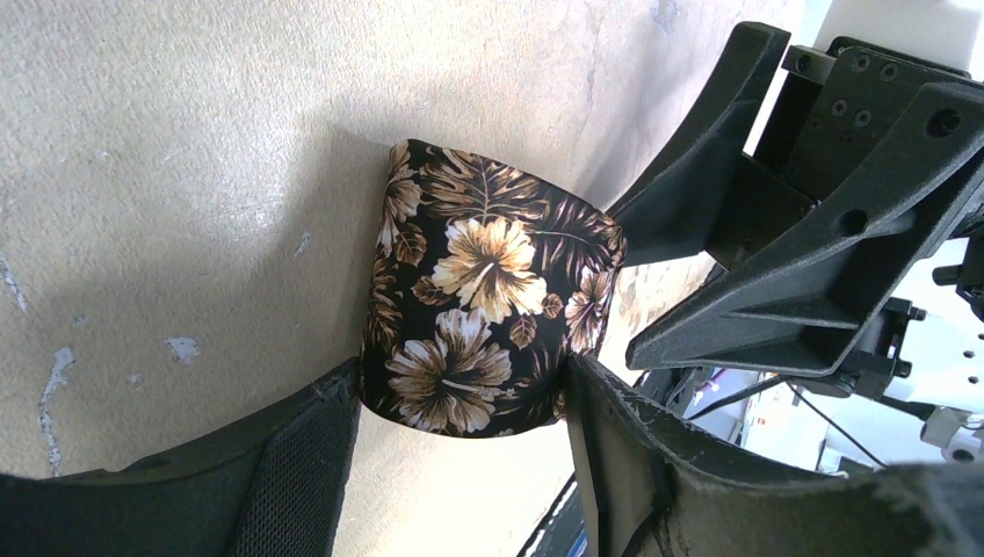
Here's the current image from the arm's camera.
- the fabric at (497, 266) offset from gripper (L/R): 7 millimeters right.
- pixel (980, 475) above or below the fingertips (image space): Below.
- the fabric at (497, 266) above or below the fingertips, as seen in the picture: Above.
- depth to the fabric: 117 millimeters.
